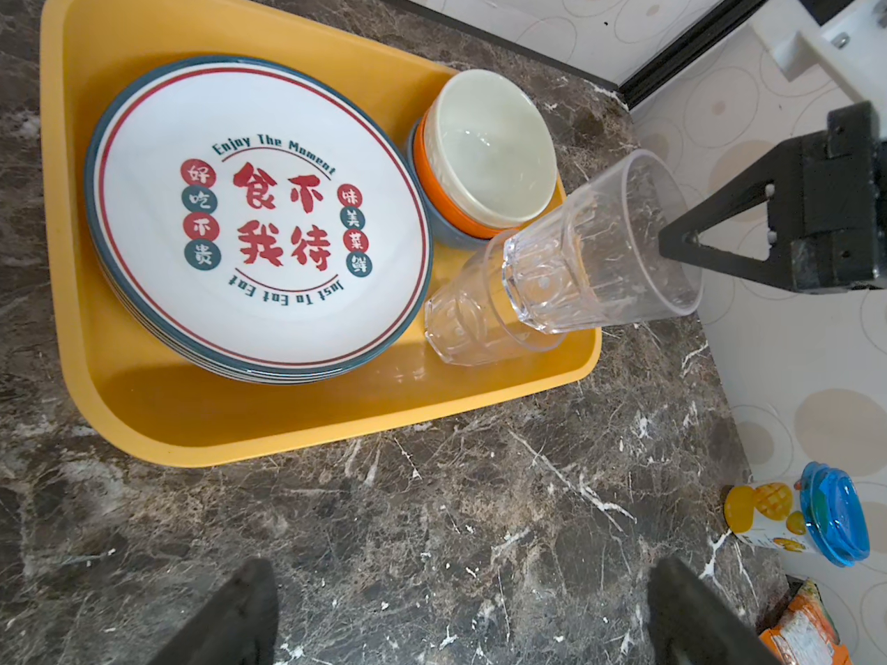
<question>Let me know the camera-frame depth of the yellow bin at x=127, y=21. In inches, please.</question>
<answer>10.1 in</answer>
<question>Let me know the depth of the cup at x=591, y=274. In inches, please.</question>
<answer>9.4 in</answer>
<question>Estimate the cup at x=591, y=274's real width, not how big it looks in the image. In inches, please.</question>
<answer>3.6 in</answer>
